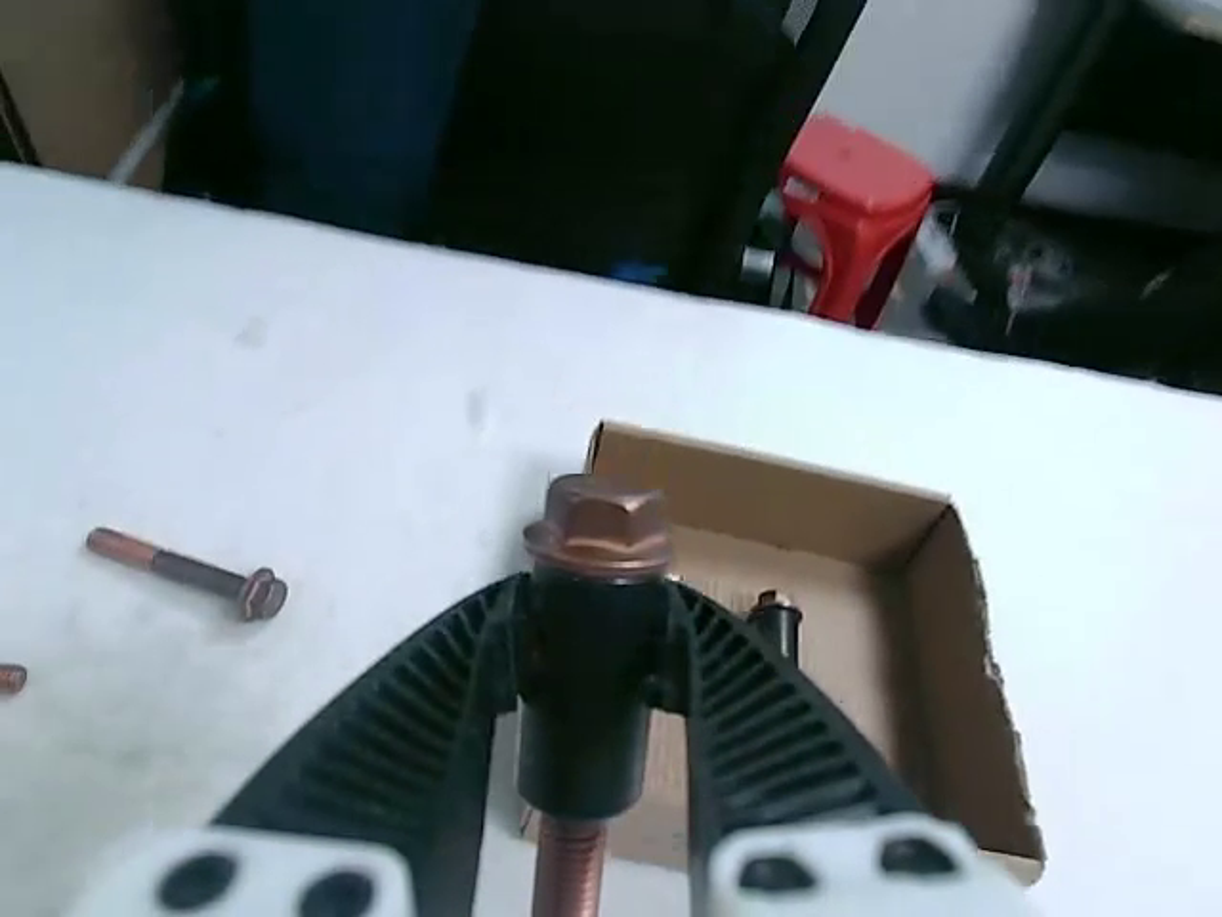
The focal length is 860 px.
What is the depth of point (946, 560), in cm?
33.8
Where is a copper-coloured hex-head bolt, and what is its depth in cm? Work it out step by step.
Location: (256, 593)
Edge pixels: (100, 555), (284, 601)
Span in pixels = √((284 - 100)² + (601 - 555)²) = 190 px
True span ≈ 6.5 cm
Depth = focal length × true span / span in pixels = 860 × 6.5 / 190 = 29.4 cm
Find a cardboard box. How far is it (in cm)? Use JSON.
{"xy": [871, 558], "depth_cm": 36.6}
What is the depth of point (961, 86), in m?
1.548
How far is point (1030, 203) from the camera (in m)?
1.737
